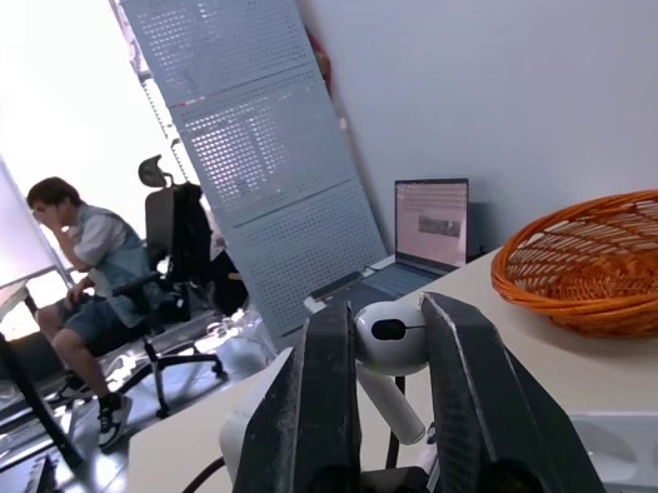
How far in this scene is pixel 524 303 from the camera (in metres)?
0.52

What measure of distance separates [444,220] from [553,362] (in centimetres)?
60.6

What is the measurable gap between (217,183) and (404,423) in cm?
146.6

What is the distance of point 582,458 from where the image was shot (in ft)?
0.20

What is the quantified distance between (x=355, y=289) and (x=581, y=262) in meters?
0.75

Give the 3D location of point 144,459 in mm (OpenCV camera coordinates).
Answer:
(-234, 271, 610)

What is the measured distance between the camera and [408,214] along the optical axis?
1.25 meters

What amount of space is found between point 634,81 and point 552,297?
12.49 inches

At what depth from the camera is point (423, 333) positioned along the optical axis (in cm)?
9.8

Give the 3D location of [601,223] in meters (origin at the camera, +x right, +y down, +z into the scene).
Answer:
(0.373, -0.032, 0.645)

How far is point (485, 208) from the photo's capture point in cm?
104.1

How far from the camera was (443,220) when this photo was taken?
1.08 m

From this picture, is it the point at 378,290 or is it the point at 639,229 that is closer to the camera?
the point at 639,229

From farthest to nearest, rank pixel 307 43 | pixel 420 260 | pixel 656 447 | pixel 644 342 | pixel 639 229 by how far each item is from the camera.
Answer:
pixel 307 43 > pixel 420 260 > pixel 639 229 > pixel 644 342 > pixel 656 447

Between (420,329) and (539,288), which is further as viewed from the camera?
(539,288)

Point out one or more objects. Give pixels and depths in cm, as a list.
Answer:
- earbud (385,340): 9.7 cm

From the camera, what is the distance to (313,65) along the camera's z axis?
59.16 inches

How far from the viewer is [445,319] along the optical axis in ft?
0.28
